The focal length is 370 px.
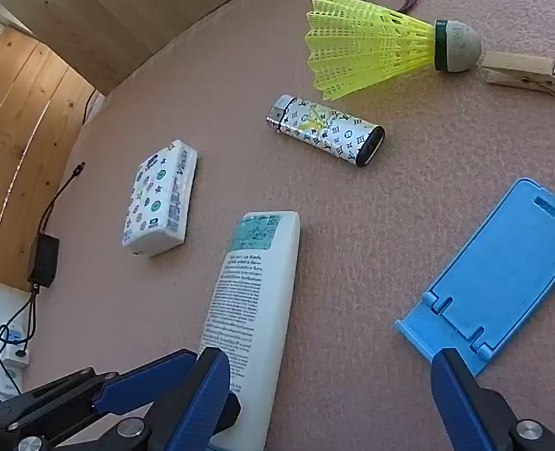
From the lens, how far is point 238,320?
6.39 inches

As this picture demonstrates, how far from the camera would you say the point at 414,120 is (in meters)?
0.168

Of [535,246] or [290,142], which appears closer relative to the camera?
[535,246]

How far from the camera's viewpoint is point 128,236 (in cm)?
25.4

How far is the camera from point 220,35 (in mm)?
364

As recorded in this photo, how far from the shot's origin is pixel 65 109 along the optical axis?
0.627 metres

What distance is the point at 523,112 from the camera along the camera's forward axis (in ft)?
0.432

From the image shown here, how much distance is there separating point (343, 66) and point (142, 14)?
416 millimetres

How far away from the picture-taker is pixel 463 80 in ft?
0.514

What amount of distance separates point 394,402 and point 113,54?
1.990 ft

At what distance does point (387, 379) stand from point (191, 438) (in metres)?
0.084

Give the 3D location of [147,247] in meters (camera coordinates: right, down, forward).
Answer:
(-0.093, 0.014, 0.256)

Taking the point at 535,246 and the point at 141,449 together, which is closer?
the point at 141,449

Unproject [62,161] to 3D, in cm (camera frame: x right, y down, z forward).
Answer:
(-41.1, -12.8, 61.9)

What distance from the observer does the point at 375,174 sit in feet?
0.562

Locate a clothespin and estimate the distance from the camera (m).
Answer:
(545, 77), 0.120 m

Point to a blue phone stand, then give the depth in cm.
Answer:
(502, 273), 11.5 cm

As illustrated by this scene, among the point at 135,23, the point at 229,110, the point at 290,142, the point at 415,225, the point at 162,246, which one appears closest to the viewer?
the point at 415,225

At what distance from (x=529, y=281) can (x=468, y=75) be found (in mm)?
106
